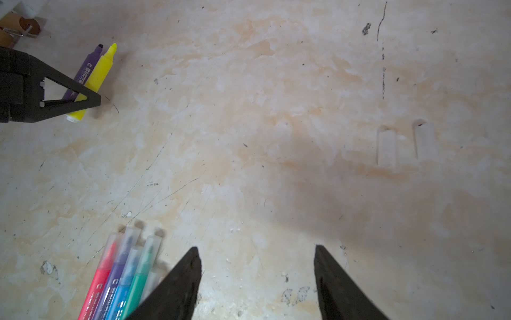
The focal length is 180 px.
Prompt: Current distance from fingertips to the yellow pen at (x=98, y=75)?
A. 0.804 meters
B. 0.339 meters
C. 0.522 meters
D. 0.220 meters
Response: B

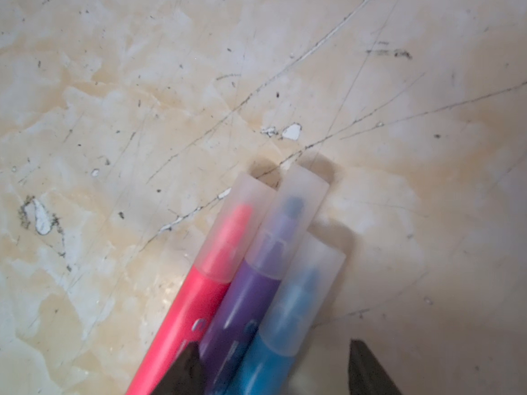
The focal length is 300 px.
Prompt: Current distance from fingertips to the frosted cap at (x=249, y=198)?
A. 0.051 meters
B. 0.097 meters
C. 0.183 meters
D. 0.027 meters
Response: A

